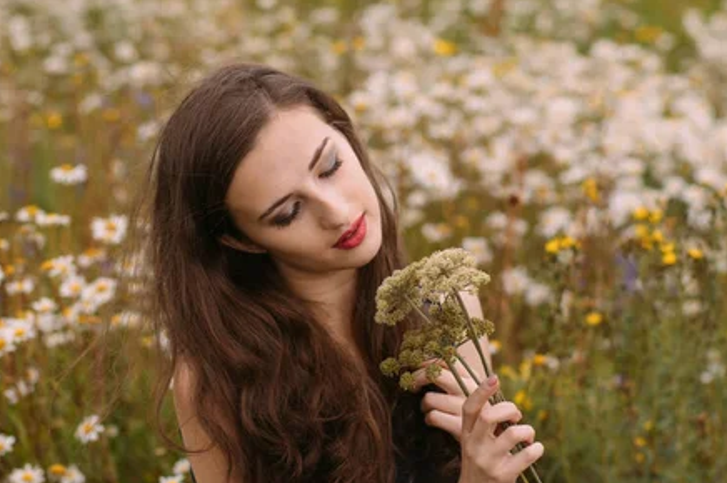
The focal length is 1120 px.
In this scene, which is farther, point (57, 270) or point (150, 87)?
point (150, 87)

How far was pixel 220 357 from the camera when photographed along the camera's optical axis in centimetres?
172

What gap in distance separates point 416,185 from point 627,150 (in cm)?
62

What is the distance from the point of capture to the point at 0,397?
2396mm

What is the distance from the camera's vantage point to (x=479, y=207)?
3530 millimetres

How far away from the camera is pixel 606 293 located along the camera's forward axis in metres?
2.54

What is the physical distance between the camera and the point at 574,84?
3.75 metres

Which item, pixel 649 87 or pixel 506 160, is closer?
pixel 506 160

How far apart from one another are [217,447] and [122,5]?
446 cm

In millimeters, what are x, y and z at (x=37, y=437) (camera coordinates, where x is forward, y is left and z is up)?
(2354, 693, -416)

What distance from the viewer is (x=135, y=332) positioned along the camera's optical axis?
2232mm

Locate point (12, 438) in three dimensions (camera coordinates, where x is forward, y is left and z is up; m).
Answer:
(2.15, 0.68, -0.38)

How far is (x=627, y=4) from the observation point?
20.4 feet

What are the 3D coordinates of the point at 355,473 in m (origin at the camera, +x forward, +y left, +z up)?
(1.72, 0.01, -0.36)

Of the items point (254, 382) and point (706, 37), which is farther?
point (706, 37)

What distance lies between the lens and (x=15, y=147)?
367 centimetres

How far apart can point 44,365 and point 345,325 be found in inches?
32.8

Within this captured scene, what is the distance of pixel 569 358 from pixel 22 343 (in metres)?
1.15

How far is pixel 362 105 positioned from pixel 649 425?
1462 mm

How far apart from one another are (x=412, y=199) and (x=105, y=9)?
332 cm

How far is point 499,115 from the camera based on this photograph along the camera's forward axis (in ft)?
12.1

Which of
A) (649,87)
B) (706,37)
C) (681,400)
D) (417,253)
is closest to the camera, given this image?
(681,400)

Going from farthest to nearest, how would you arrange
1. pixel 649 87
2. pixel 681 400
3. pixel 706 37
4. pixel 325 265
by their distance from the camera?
pixel 706 37, pixel 649 87, pixel 681 400, pixel 325 265
